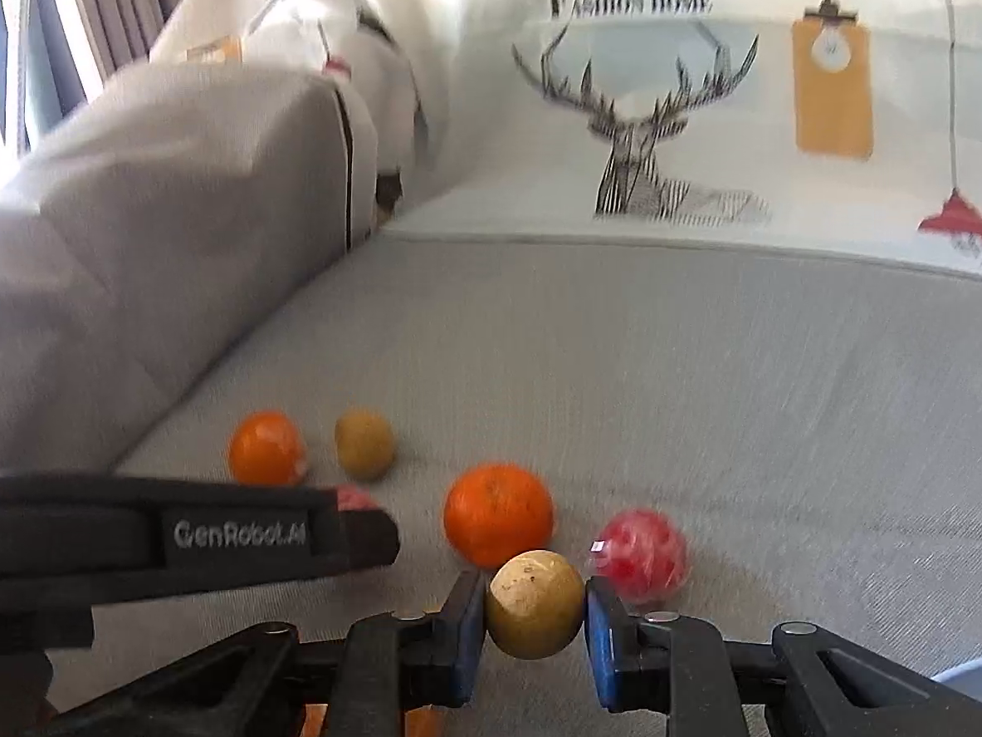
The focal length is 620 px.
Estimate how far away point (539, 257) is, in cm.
38.3
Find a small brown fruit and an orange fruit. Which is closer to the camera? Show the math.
Small brown fruit: pixel (364, 438), depth: about 25.1 cm
Orange fruit: pixel (498, 517), depth: about 20.7 cm
Compare the depths: 20.7 < 25.1
Answer: orange fruit
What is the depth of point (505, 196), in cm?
45.5
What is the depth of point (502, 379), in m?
0.298
